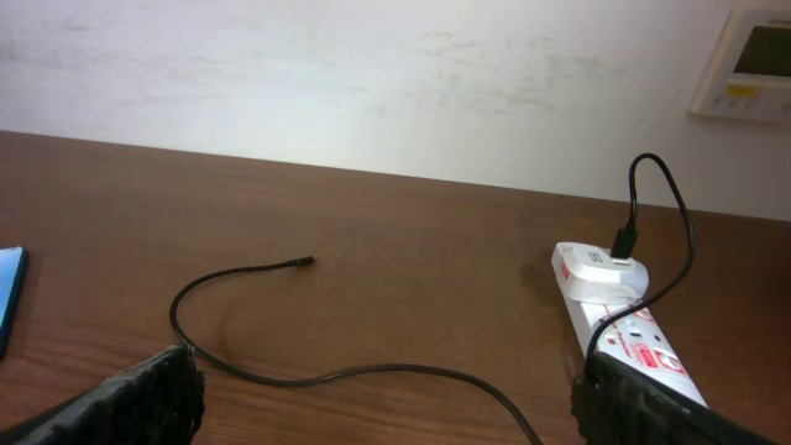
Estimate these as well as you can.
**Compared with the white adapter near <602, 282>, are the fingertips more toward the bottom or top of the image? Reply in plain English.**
The fingertips are closer to the bottom edge than the white adapter near <602, 282>.

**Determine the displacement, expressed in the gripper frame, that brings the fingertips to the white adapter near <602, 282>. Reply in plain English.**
Using the gripper's own axes, the move from the fingertips to the white adapter near <602, 282> is 17.5cm right, 11.5cm down and 21.3cm forward.

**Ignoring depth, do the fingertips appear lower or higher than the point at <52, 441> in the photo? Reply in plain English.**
The fingertips are higher in the photo.

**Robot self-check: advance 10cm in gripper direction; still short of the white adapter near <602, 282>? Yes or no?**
Yes.

